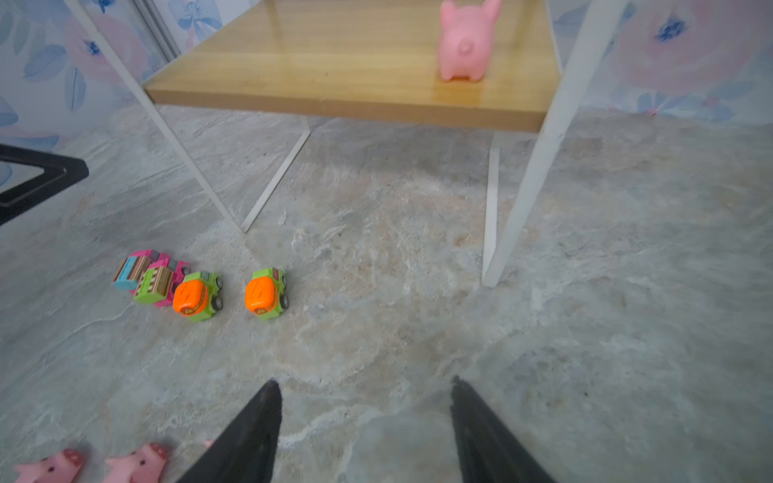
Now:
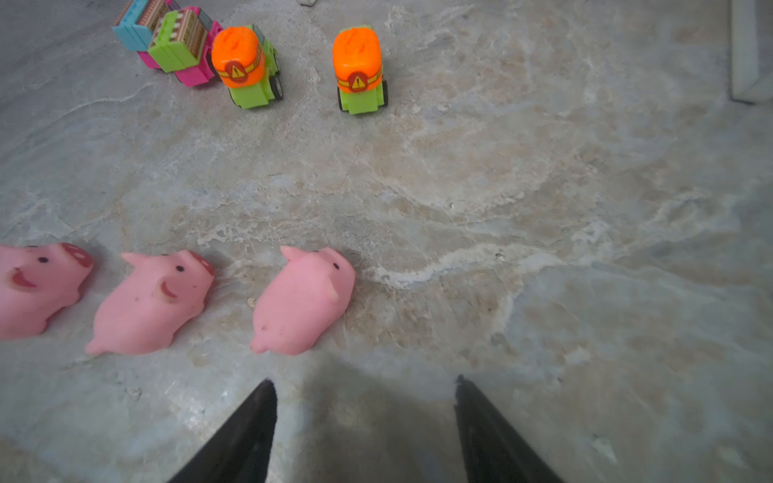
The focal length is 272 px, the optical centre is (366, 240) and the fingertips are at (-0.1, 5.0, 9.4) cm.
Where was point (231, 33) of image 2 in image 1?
[186, 286]
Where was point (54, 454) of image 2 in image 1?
out of view
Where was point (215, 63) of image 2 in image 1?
[174, 308]
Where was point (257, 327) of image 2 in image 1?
out of view
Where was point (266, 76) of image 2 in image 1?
[208, 302]
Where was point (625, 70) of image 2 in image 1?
[427, 268]
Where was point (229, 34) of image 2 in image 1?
[184, 288]
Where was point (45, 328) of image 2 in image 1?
out of view
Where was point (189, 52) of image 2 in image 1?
[160, 294]
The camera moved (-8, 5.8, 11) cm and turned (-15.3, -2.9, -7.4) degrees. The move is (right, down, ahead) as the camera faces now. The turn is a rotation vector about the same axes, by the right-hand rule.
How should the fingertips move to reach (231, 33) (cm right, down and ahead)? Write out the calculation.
Same point in image 1: (186, 286)
Lens distortion: small, but non-square pixels can throw off triangulation
Estimated depth ≈ 15.1 cm
Right of the camera ≈ -7.4 cm
Down from the camera ≈ -10.8 cm
Offset = (right, down, depth) - fingertips = (-7.4, -10.8, 15.1) - (-0.1, 5.0, 9.4) = (-7.3, -15.8, 5.7) cm
If I closed now, would that point be between the fingertips? no
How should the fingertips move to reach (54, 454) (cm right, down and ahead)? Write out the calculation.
Same point in image 1: out of view, so can't triangulate
Estimated depth ≈ 11.5 cm
Right of the camera ≈ -13.2 cm
Down from the camera ≈ 8.6 cm
Offset = (right, down, depth) - fingertips = (-13.2, 8.6, 11.5) - (-0.1, 5.0, 9.4) = (-13.1, 3.6, 2.1) cm
If I closed now, would that point be between the fingertips? no
